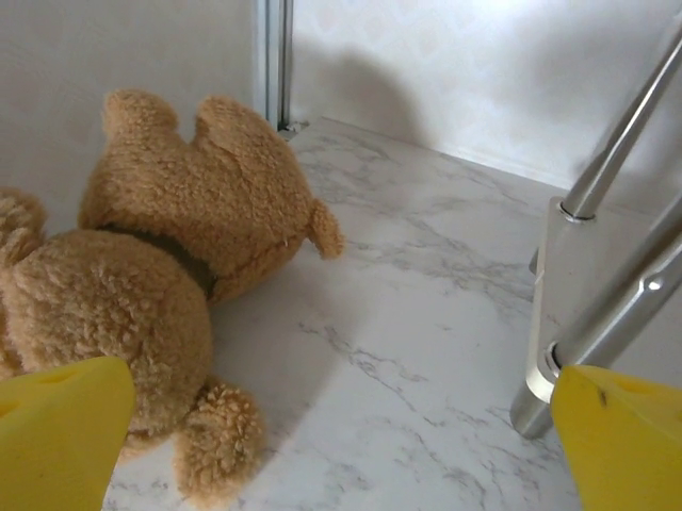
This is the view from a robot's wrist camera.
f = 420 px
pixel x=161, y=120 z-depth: 0.270 metres.
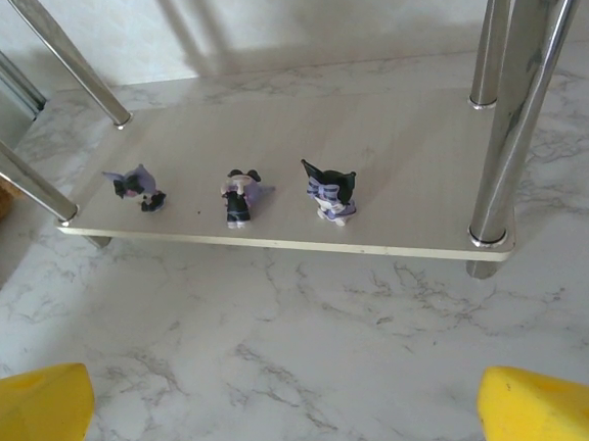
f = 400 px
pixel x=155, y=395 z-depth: 0.397 metres.
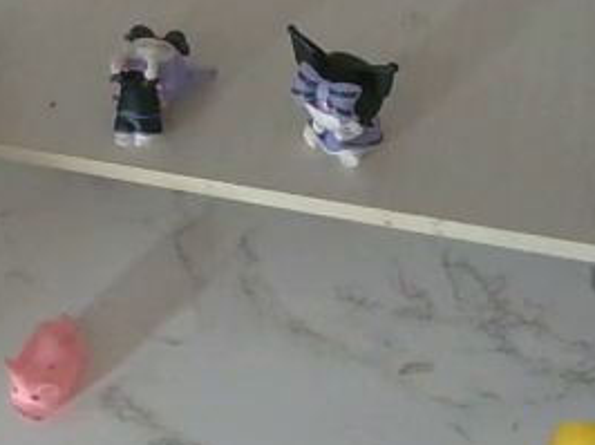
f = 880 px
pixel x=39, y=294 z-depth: 0.462 metres.
